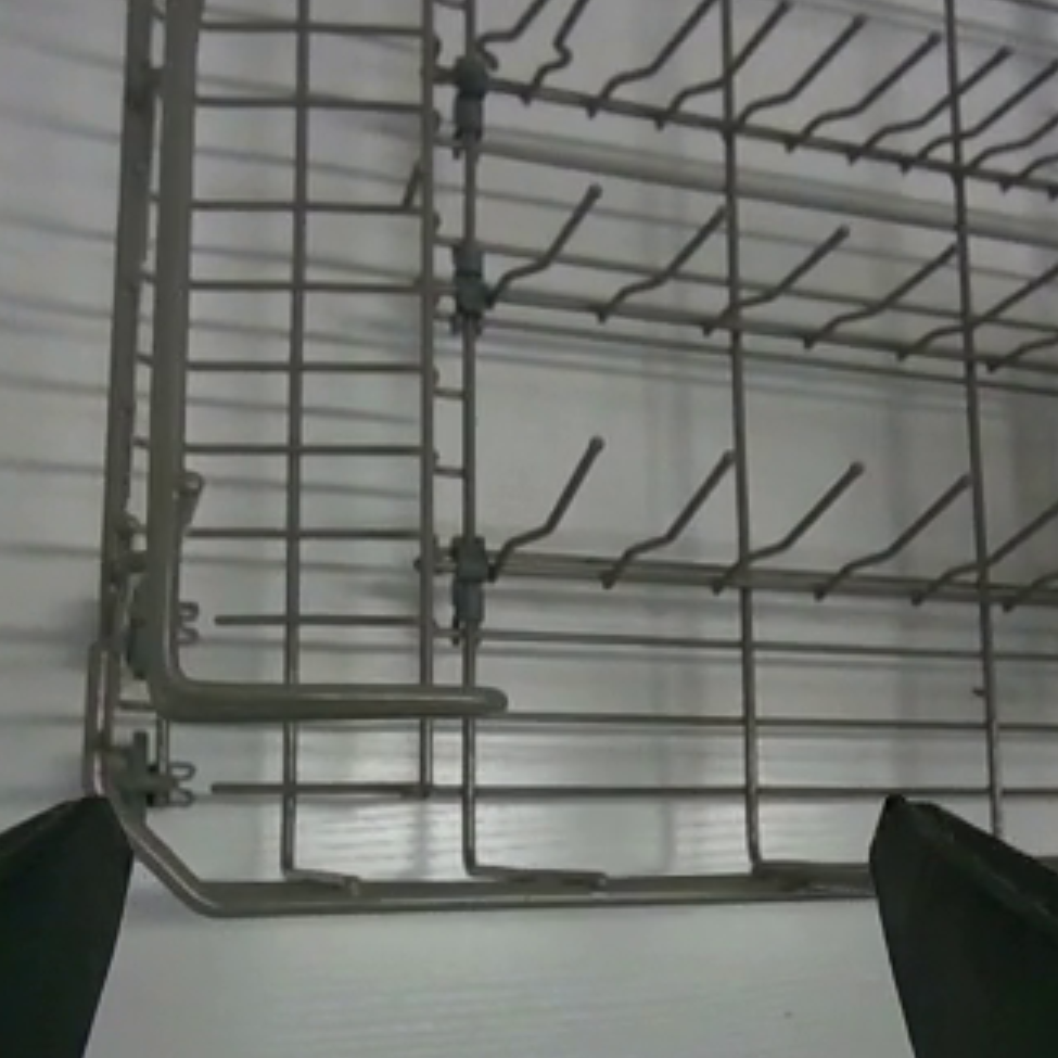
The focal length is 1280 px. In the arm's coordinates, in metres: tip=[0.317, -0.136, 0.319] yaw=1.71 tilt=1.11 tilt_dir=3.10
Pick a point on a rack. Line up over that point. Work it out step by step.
Rack: at (626, 268)
Where the gripper would land: (287, 884)
Offset right in the picture ≈ 0.140 m
Offset up in the picture ≈ 0.241 m
Picture right, in the arm's axes = (cos(yaw), sin(yaw)) = (cos(1.71), sin(1.71)) = (-0.139, 0.990)
Picture up, in the arm's axes = (-sin(yaw), cos(yaw)) = (-0.990, -0.139)
Move = offset right × picture right + offset up × picture up = 0.140 × (-0.139, 0.990) + 0.241 × (-0.990, -0.139) = (-0.258, 0.105) m
Target = tip + move = (0.317, -0.136) + (-0.258, 0.105) = (0.059, -0.031) m
Length of the move = √((-0.258)² + 0.105²) = 0.279 m
Lined up before moving (within 0.02 m)? 0.279 ≥ 0.02, so no
